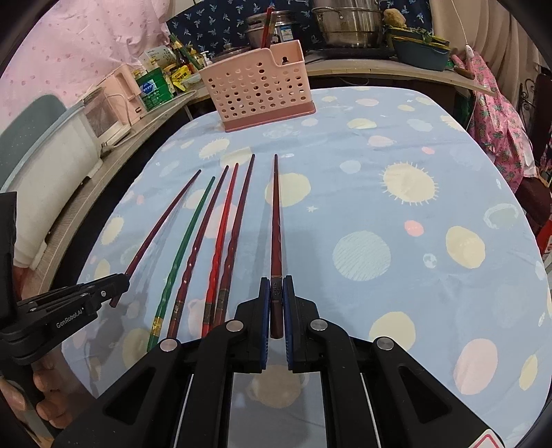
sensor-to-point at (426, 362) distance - 10.1 centimetres
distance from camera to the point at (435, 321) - 11.6 centimetres
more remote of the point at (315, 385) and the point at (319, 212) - The point at (319, 212)
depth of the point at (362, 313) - 14.0 centimetres
